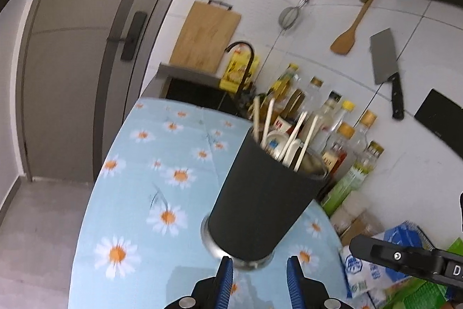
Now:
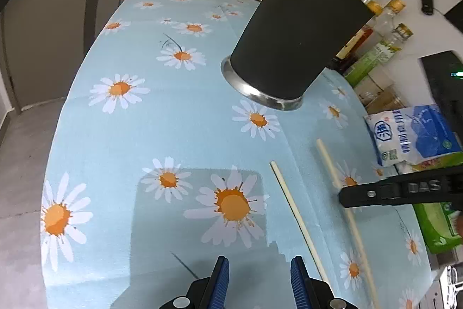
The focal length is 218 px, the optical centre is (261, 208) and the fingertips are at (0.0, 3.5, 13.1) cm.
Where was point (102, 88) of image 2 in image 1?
[103, 250]
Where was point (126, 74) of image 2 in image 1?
[122, 237]
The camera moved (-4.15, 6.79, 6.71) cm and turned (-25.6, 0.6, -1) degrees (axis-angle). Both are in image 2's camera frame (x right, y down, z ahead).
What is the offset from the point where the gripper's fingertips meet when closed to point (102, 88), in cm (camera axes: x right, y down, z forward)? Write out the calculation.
Match in image 1: (103, 250)
Lens distortion: too large to triangulate
Depth ≈ 14.4 cm
Right of the camera ≈ -15.5 cm
Down from the camera ≈ -11.7 cm
From the fingertips = (right, down, depth) − fingertips = (-15.5, -11.7, 14.4) − (0.0, 3.5, 13.1) = (-15.5, -15.2, 1.3) cm
Between the fingers? no
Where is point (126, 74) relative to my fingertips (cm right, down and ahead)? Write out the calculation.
Match in image 1: (122, 237)
Lens distortion: too large to triangulate
Depth ≈ 16.2 cm
Right of the camera ≈ -14.1 cm
Down from the camera ≈ -14.1 cm
From the fingertips = (right, down, depth) − fingertips = (-14.1, -14.1, 16.2) − (0.0, 3.5, 13.1) = (-14.1, -17.6, 3.1) cm
Between the fingers? no
